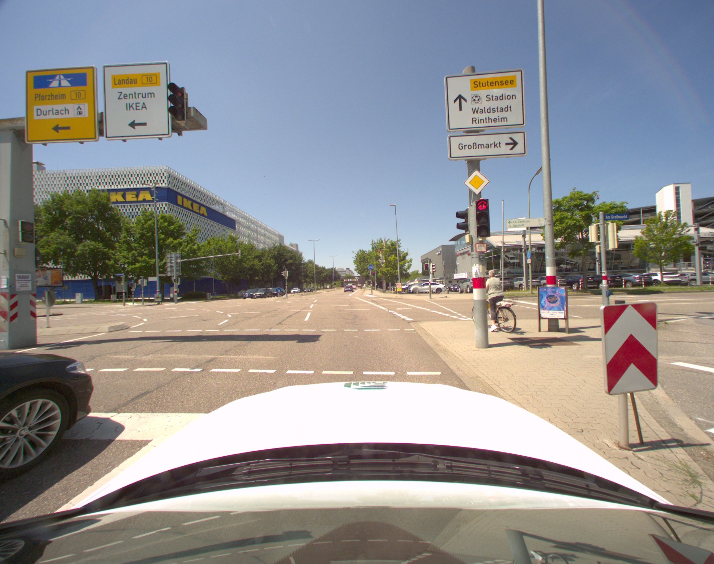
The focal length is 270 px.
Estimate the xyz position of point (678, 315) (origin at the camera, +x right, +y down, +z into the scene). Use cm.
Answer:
(1118, 123, 944)

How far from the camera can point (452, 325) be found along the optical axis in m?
8.95

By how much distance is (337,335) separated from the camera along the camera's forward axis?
7769 mm

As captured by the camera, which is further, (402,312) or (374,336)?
(402,312)

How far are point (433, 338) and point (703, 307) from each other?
43.8ft

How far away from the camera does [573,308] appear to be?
12541 millimetres

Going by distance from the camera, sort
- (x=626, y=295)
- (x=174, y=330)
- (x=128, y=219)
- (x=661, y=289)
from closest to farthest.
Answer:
(x=174, y=330) → (x=626, y=295) → (x=661, y=289) → (x=128, y=219)

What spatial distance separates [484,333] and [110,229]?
2411 inches

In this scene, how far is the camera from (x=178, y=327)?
975 centimetres

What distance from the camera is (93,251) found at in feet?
137

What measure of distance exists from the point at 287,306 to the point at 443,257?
63250mm

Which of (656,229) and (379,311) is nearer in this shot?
(379,311)

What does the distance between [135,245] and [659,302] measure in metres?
58.7

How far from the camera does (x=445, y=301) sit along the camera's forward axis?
18690mm

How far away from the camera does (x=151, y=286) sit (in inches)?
2318

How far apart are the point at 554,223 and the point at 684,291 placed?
9561mm

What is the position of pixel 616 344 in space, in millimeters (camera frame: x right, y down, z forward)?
(5663, 1400, 5942)

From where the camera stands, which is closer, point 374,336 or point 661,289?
point 374,336

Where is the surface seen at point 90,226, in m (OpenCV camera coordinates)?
(-44.44, -8.72, 43.76)

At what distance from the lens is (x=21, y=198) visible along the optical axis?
7.04 metres

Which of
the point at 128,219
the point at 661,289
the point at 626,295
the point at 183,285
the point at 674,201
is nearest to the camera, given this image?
the point at 626,295

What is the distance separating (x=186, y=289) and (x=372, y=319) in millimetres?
68772

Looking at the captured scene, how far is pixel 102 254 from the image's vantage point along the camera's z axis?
42833mm
